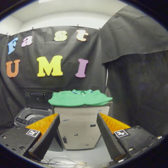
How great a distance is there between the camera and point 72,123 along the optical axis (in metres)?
0.410

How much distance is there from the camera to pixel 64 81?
100.2 cm

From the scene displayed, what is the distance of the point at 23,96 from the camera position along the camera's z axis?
86.3 cm

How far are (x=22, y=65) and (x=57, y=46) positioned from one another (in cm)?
62.0

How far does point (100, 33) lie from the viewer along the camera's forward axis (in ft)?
3.118

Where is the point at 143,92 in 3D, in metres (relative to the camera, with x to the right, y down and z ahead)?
(0.520, 0.087, 0.498)

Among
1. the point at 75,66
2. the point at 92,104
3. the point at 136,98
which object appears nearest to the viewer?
the point at 92,104

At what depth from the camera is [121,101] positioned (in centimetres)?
78.0

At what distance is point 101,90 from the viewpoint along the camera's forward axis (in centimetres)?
106.6

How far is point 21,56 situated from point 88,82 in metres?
1.154

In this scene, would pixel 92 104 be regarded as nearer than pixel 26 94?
Yes

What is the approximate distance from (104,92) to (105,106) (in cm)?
66.3

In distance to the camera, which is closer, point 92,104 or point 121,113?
point 92,104

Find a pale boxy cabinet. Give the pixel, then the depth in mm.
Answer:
(80, 126), 423 mm

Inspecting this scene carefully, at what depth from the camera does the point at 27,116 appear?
51.8cm

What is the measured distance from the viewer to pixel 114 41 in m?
0.692

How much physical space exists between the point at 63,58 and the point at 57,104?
2.574 ft

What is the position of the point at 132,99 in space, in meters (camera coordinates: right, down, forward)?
(0.484, 0.171, 0.619)
